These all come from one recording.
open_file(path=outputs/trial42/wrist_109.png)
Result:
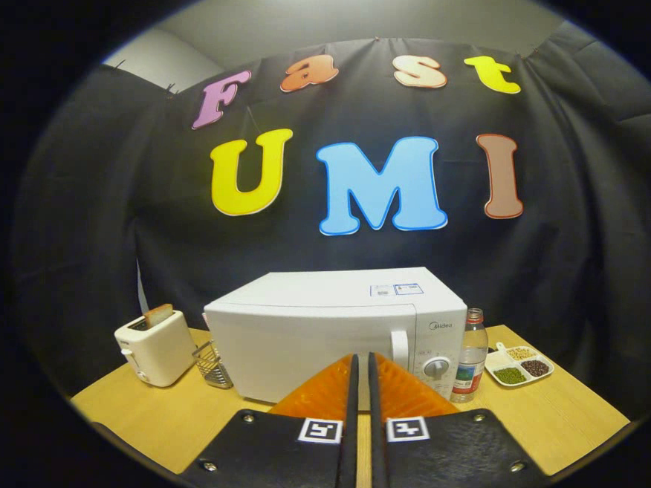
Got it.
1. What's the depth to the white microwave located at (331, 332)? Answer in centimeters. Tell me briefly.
That's 30.0 cm.
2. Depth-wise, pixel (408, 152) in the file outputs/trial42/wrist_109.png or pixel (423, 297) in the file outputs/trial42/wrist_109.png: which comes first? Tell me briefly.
The closer one is pixel (423, 297) in the file outputs/trial42/wrist_109.png.
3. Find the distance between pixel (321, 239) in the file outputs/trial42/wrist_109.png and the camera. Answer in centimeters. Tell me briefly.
Somewhere near 68.9 cm.
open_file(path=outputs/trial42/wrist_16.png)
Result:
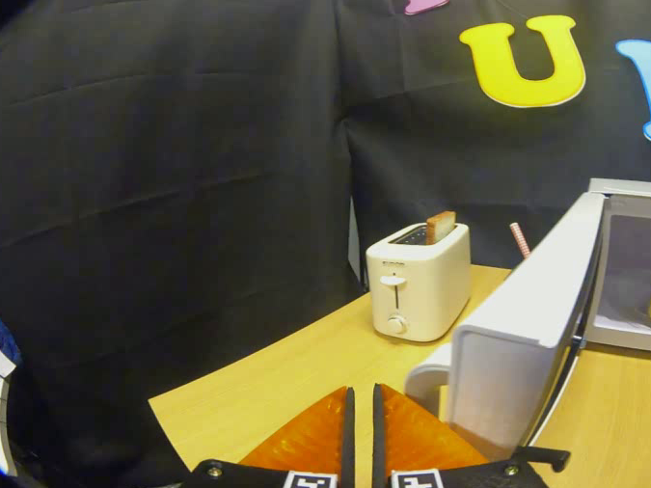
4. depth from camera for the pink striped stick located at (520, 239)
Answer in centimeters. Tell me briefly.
Depth: 47.2 cm.
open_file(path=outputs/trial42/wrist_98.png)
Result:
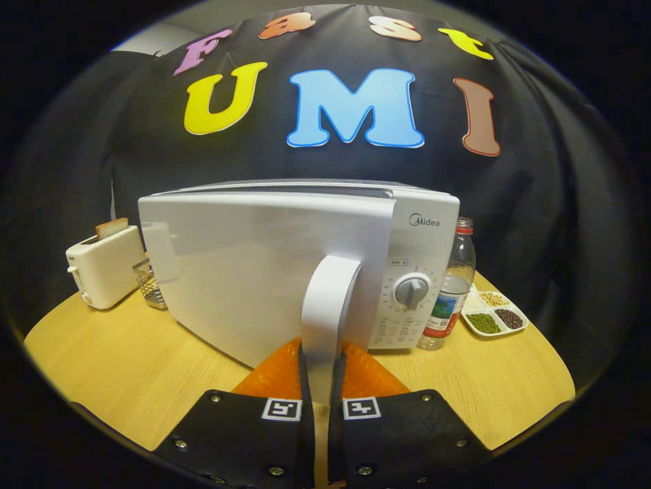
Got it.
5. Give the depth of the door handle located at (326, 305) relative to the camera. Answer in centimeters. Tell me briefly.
Roughly 10.4 cm from the viewpoint.
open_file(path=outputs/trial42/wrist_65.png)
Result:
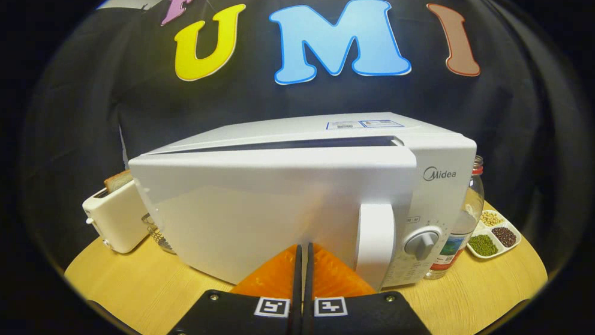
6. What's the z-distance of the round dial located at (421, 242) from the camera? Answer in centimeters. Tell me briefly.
Roughly 14.2 cm from the viewpoint.
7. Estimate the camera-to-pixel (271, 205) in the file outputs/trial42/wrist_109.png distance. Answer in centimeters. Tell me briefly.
Looks like 72.2 cm.
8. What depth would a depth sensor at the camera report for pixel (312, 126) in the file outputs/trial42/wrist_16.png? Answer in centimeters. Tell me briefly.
Roughly 87.9 cm.
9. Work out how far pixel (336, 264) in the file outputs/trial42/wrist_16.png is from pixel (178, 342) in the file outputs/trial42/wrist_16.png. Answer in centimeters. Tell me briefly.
Looks like 54.7 cm.
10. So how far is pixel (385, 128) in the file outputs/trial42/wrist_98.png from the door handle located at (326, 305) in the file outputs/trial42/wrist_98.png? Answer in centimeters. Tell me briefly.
Estimated: 53.3 cm.
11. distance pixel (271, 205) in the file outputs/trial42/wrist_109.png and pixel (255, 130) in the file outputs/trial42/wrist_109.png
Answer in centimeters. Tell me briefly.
approx 32.8 cm
